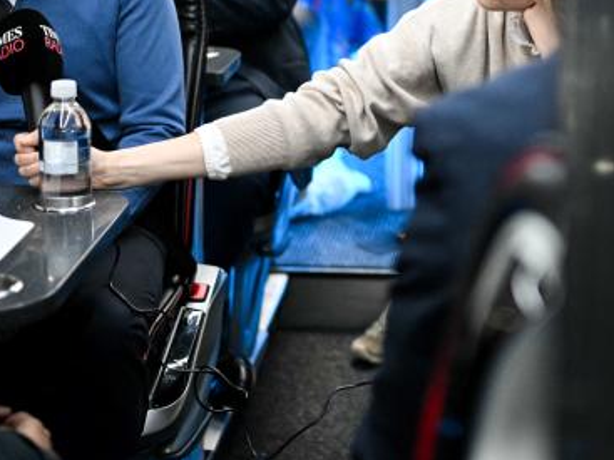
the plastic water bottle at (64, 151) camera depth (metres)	3.12
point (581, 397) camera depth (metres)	2.02
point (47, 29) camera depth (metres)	3.20
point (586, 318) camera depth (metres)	2.02
